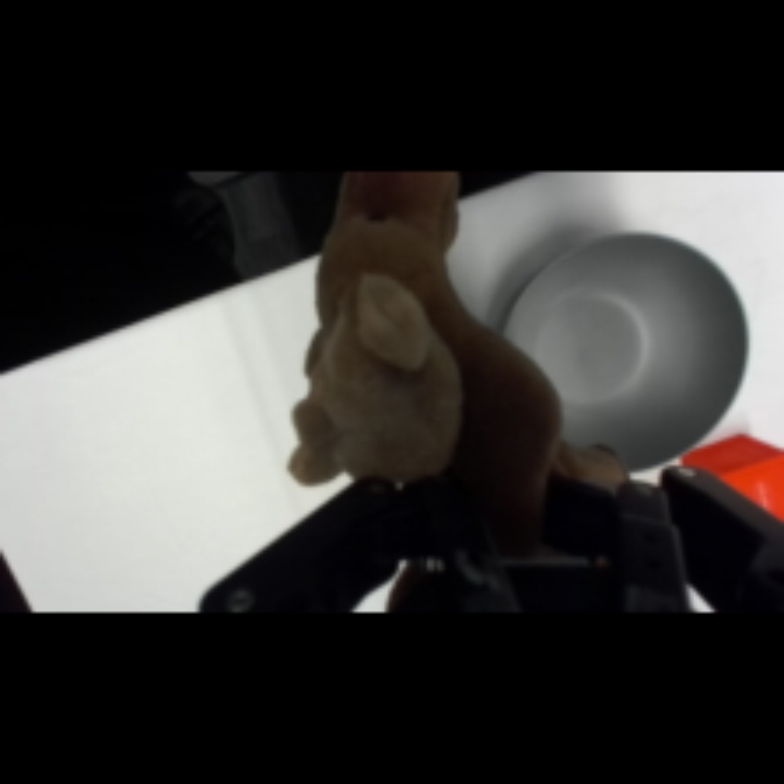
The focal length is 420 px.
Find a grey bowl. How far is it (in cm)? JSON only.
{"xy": [642, 341], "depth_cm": 35.1}
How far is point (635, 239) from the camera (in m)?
0.301
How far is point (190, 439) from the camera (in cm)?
40.6
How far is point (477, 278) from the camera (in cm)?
35.5
